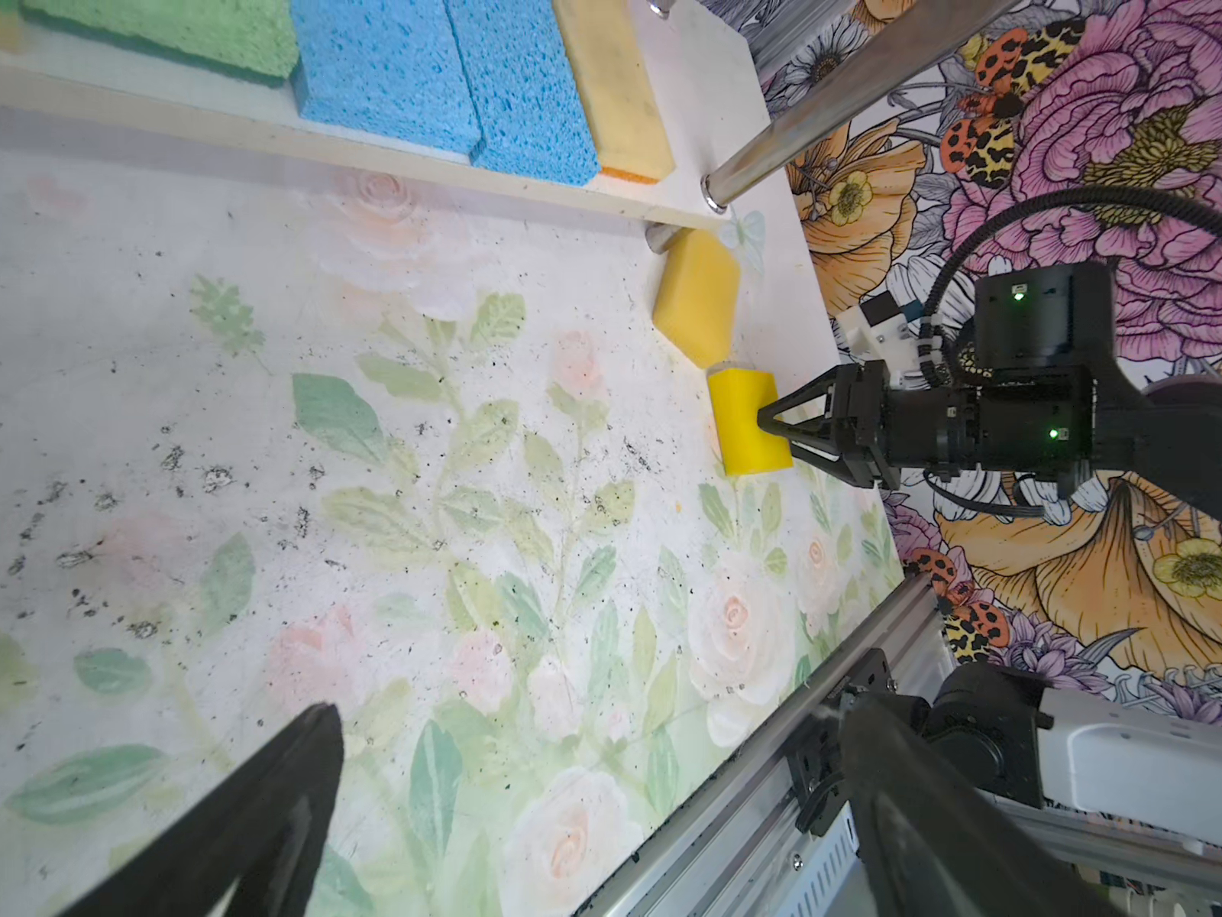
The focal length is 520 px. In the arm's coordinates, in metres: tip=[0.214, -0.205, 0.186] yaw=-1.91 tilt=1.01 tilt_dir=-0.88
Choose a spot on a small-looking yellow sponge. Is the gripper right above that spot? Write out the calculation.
Small-looking yellow sponge: at (743, 390)
Spot straight below the gripper: (330, 686)
Gap right in the picture ~ 0.294 m
Gap up in the picture ~ 0.208 m
Picture right, in the arm's axes = (cos(yaw), sin(yaw)) = (cos(-1.91), sin(-1.91)) = (-0.333, -0.943)
Picture up, in the arm's axes = (-sin(yaw), cos(yaw)) = (0.943, -0.333)
Move = gap right * picture right + gap up * picture up = 0.294 * (-0.333, -0.943) + 0.208 * (0.943, -0.333) = (0.098, -0.347) m
New position = tip + move = (0.214, -0.205) + (0.098, -0.347) = (0.312, -0.552) m
Distance to move = sqrt(0.098**2 + (-0.347)**2) = 0.361 m
Lined up (within 0.02 m)? 0.361 >= 0.02, so no
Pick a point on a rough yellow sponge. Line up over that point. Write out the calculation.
Rough yellow sponge: at (702, 272)
Spot straight below the gripper: (330, 686)
Gap right in the picture ~ 0.241 m
Gap up in the picture ~ 0.294 m
Picture right, in the arm's axes = (cos(yaw), sin(yaw)) = (cos(-1.91), sin(-1.91)) = (-0.333, -0.943)
Picture up, in the arm's axes = (-sin(yaw), cos(yaw)) = (0.943, -0.333)
Move = gap right * picture right + gap up * picture up = 0.241 * (-0.333, -0.943) + 0.294 * (0.943, -0.333) = (0.197, -0.325) m
New position = tip + move = (0.214, -0.205) + (0.197, -0.325) = (0.411, -0.530) m
Distance to move = sqrt(0.197**2 + (-0.325)**2) = 0.380 m
Lined up to begin with (within 0.02 m)? 0.380 >= 0.02, so no
